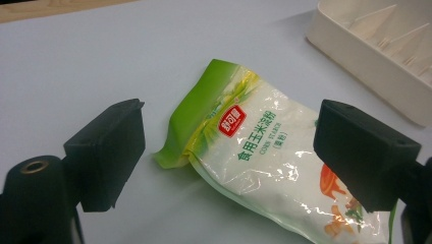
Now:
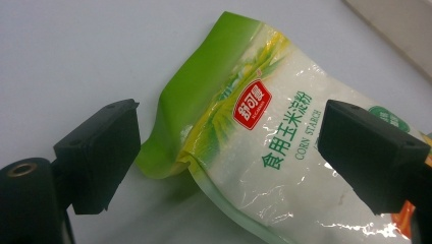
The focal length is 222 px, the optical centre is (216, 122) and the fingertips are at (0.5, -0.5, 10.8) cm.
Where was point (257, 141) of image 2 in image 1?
[235, 144]
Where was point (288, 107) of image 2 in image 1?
[258, 122]
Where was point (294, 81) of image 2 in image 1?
[263, 104]
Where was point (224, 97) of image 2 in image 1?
[211, 116]
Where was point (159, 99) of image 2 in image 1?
[169, 121]
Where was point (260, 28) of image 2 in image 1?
[237, 70]
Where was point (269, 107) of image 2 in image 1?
[244, 122]
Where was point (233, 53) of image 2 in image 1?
[218, 87]
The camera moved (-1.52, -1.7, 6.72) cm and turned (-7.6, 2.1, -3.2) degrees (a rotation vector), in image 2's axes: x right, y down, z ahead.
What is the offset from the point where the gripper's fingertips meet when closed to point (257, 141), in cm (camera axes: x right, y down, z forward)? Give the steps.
In image 1: (235, 144)
Lens distortion: small
Without the rotation = (235, 144) rotated by (7.6, -2.1, 3.2) degrees = (226, 115)
Disparity in x = 226 - 257 = -31 px
Pixels from centre = 226 - 216 = 10 px
Depth = (focal length · move right - pixels from centre · move ahead) / disparity = (222 · (-1.52) - 10 · 6.72) / (-31) = (-337.44 - 67.2) / (-31) = -404.64 / (-31) = 13.1 cm
Right of the camera = (x - centre x) · depth / focal length = (257 - 216) · 13.1 / 222 = 2.4 cm
Down from the camera = (y - centre y) · depth / focal length = (141 - 122) · 13.1 / 222 = 1.1 cm
Offset = (right, down, depth) - fingertips = (2.4, 1.1, 13.1) - (0.5, -0.5, 10.8) = (1.9, 1.6, 2.3) cm
Between the fingers? no
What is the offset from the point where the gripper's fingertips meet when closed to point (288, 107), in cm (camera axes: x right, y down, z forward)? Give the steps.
In image 1: (258, 122)
Lens distortion: small
Without the rotation = (258, 122) rotated by (7.6, -2.1, 3.2) degrees = (251, 95)
Disparity in x = 251 - 288 = -37 px
Pixels from centre = 251 - 216 = 35 px
Depth = (focal length · move right - pixels from centre · move ahead) / disparity = (222 · (-1.52) - 35 · 6.72) / (-37) = (-337.44 - 235.2) / (-37) = -572.64 / (-37) = 15.5 cm
Right of the camera = (x - centre x) · depth / focal length = (288 - 216) · 15.5 / 222 = 5.0 cm
Down from the camera = (y - centre y) · depth / focal length = (107 - 122) · 15.5 / 222 = -1.0 cm
Offset = (right, down, depth) - fingertips = (5.0, -1.0, 15.5) - (0.5, -0.5, 10.8) = (4.5, -0.5, 4.7) cm
Between the fingers? no
